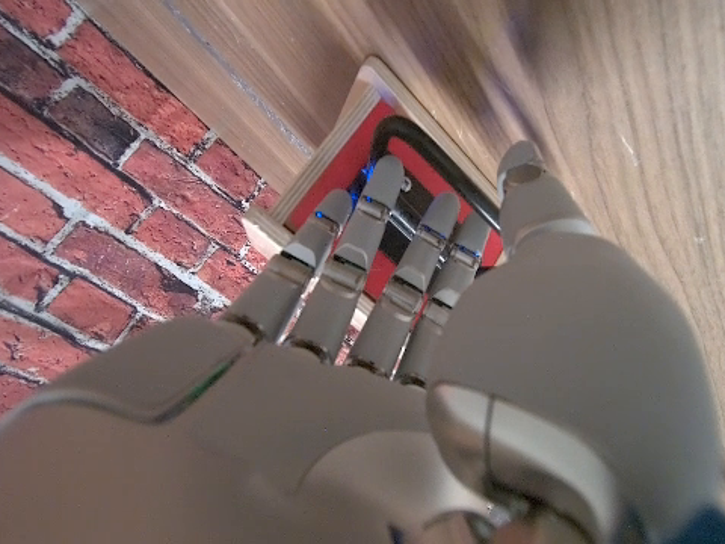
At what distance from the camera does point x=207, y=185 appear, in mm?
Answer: 576 mm
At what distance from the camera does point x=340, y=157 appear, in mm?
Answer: 163 mm
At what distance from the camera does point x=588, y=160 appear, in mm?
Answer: 143 mm
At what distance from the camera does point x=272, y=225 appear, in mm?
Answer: 164 mm
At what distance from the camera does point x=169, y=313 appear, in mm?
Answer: 584 mm
